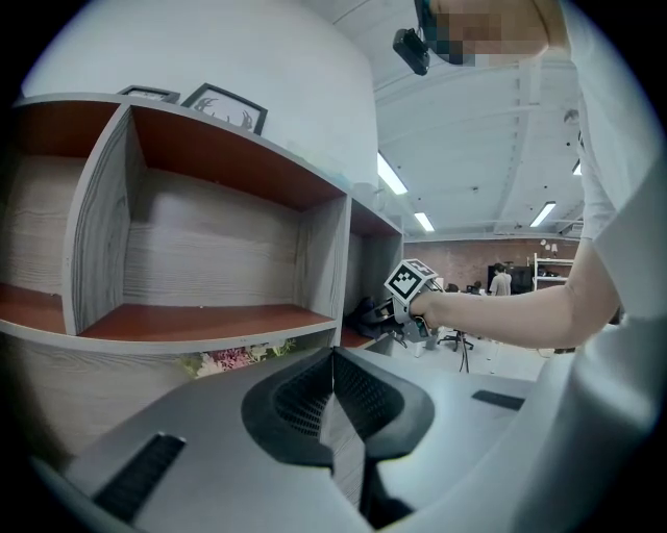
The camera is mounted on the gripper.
(1) Estimate the real-world distance between the spot at [448, 221] and the spot at [215, 260]. [mm] A rough figure will do. Leave out the unit.
Solution: 4941
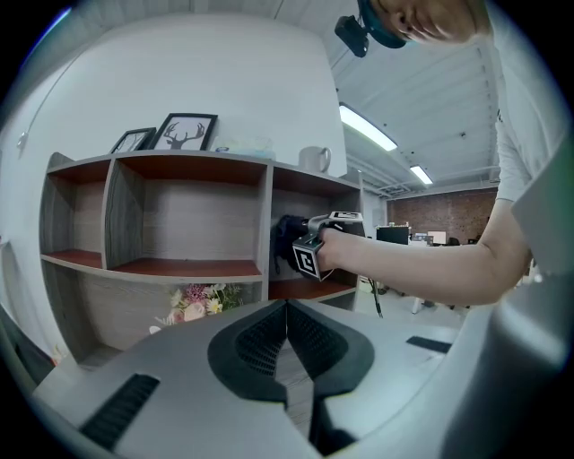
(2) Estimate the real-world distance between the spot at [395, 180] and the spot at [360, 266]. [mm] A rough figure will do. Leave out the unit.
Solution: 4640
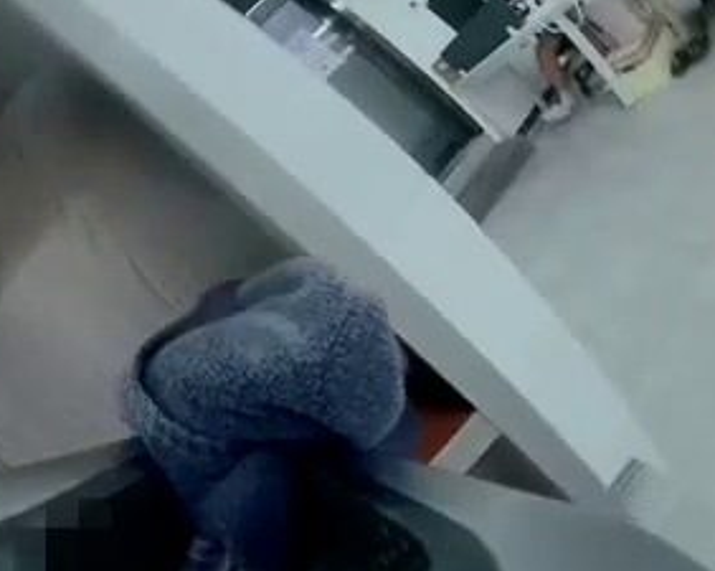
(3) Estimate the real-world distance between the spot at [460, 163] and the spot at [69, 354]. [mm] A rough figure will do. Leave out the unit.
Solution: 3219
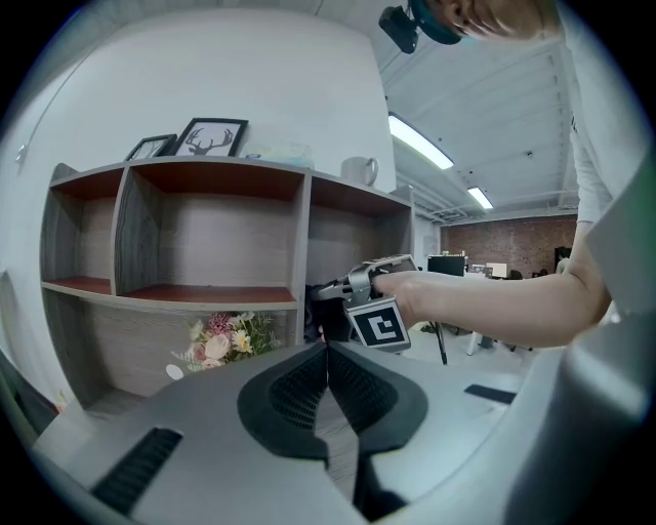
(4) Estimate the real-world distance between the spot at [395, 289] and the spot at [368, 379]. [mm] A rough figure will do. Leave out the unit.
Solution: 131
